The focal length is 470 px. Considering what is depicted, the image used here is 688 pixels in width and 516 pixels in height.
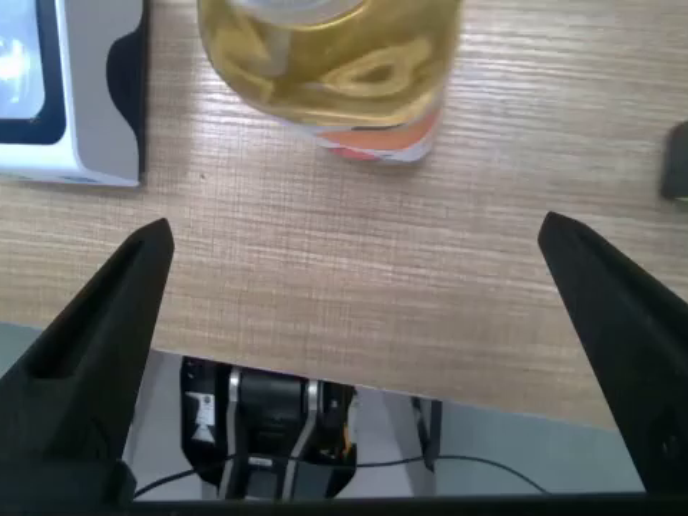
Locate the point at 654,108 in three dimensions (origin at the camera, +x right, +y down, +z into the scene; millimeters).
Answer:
(143, -69, 224)

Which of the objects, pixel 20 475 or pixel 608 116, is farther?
pixel 608 116

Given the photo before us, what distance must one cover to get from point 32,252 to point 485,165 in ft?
0.821

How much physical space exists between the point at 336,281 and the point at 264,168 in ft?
0.227

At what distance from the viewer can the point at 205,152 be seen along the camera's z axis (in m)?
0.243

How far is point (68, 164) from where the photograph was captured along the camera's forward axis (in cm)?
20.5

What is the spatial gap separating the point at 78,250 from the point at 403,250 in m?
0.178

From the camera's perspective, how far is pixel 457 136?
0.762 ft

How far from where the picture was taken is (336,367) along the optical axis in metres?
0.245

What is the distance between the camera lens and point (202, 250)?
0.246 meters

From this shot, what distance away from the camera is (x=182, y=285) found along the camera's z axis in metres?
0.248

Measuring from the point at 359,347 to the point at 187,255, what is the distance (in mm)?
103

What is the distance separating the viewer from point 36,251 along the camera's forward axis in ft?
0.834

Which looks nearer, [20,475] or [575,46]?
[20,475]

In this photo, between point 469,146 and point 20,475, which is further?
point 469,146

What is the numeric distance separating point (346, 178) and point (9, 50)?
0.167 m

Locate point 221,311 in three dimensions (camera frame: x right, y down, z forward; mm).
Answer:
(-66, 29, 247)

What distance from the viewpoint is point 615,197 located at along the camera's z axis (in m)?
0.228

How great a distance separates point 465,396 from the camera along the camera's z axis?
24.3 centimetres

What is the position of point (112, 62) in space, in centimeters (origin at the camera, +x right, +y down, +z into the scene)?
(-11.4, -9.7, 22.3)

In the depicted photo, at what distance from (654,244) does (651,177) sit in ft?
0.104
